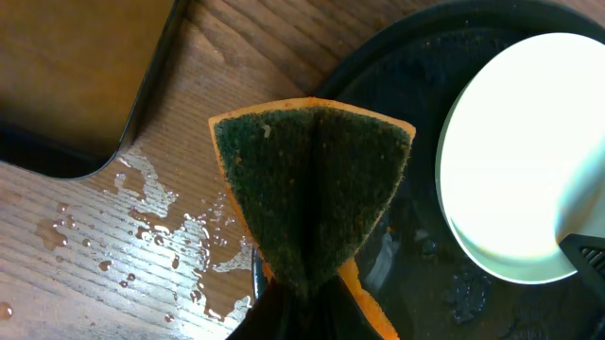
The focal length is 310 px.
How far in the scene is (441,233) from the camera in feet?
0.785

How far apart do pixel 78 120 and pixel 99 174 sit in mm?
34

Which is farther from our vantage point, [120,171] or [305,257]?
[120,171]

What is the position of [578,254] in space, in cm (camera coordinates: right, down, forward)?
(20.8, 6.4, 23.2)

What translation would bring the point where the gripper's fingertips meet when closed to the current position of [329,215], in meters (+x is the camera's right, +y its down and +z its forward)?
(0.007, -0.022, -0.019)

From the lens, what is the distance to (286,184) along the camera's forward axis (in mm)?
75

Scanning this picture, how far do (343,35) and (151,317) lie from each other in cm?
23.2

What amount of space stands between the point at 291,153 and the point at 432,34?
18.5 centimetres

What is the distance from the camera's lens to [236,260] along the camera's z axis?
0.212 metres

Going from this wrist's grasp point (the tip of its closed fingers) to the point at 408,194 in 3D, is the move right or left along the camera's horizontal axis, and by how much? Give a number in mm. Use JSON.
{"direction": "right", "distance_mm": 78}

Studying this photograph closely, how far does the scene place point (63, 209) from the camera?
18.8 cm

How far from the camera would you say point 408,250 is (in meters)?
0.235

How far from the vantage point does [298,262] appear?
0.249 feet

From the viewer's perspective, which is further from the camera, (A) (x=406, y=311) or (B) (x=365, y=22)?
(A) (x=406, y=311)

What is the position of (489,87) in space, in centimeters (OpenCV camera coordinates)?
(13.1, -5.9, 21.8)

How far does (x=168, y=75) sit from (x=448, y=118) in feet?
0.619

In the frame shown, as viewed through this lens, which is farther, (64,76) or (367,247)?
(367,247)

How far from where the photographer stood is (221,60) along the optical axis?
197 mm

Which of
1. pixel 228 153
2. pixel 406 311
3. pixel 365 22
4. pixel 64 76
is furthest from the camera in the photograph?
pixel 406 311

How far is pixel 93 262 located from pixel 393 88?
23.1cm

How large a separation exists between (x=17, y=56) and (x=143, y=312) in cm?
17.2

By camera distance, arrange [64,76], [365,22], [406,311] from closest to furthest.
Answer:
[64,76]
[365,22]
[406,311]

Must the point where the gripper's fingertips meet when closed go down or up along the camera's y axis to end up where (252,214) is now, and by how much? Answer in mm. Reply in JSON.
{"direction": "up", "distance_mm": 23}

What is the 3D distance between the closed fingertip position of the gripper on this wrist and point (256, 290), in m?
0.130

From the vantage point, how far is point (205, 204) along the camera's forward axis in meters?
0.204

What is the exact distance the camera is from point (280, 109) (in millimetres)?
77

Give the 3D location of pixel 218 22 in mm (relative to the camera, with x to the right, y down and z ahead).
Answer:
(-55, -94, 194)
